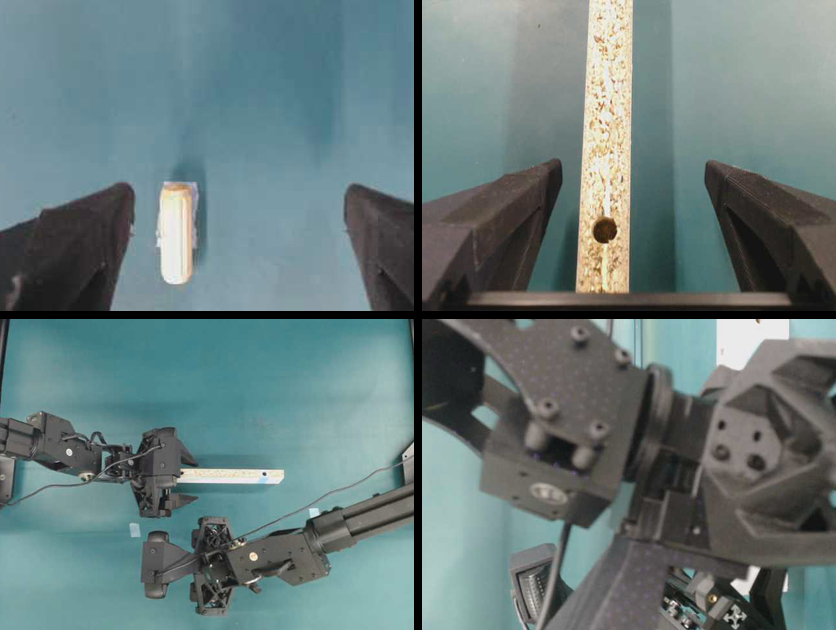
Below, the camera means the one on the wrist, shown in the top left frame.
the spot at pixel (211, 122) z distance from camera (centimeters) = 17
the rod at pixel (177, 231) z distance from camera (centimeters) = 17
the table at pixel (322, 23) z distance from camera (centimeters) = 17
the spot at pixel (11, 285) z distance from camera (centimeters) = 10
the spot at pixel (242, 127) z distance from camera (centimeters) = 17
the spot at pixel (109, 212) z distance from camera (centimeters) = 14
